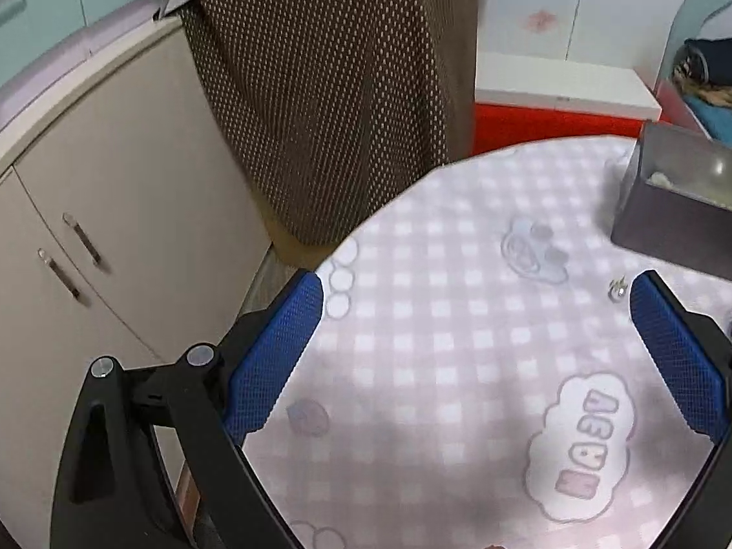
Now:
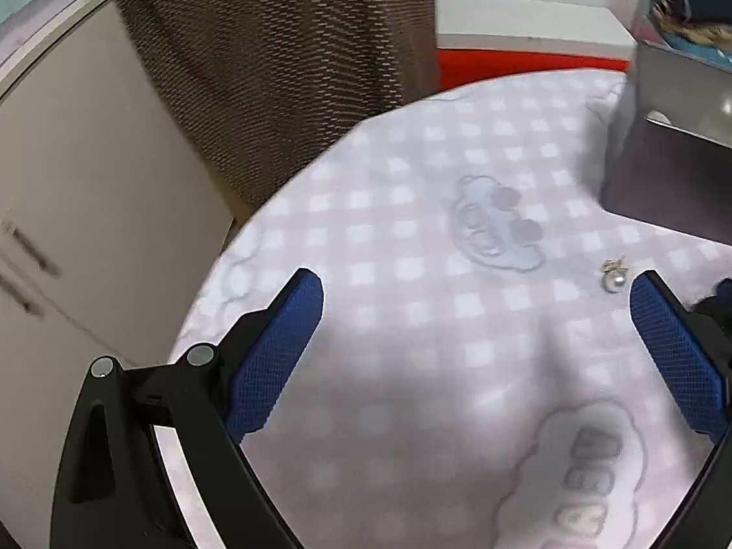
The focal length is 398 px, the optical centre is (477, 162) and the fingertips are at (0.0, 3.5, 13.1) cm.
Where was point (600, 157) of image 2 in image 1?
[613, 207]
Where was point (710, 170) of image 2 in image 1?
[695, 221]
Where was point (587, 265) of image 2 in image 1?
[598, 281]
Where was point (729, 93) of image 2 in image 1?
[718, 159]
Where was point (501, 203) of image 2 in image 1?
[538, 236]
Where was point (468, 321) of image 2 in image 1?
[515, 314]
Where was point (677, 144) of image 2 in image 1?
[669, 201]
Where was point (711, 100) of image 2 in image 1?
[703, 164]
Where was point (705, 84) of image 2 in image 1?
[698, 152]
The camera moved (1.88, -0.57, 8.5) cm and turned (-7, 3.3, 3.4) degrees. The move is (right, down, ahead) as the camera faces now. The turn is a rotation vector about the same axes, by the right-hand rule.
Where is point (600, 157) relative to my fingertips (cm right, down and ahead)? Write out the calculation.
Same point in image 1: (613, 207)
Lens distortion: too large to triangulate
Estimated depth ≈ 25.6 cm
Right of the camera ≈ 8.2 cm
Down from the camera ≈ -0.4 cm
From the fingertips = (right, down, depth) - fingertips = (8.2, -0.4, 25.6) - (0.0, 3.5, 13.1) = (8.2, -3.9, 12.5) cm
Between the fingers? no
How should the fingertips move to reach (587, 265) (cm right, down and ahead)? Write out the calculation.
Same point in image 1: (598, 281)
Lens distortion: too large to triangulate
Estimated depth ≈ 19.7 cm
Right of the camera ≈ 5.8 cm
Down from the camera ≈ 5.4 cm
From the fingertips = (right, down, depth) - fingertips = (5.8, 5.4, 19.7) - (0.0, 3.5, 13.1) = (5.8, 1.9, 6.6) cm
Between the fingers? no
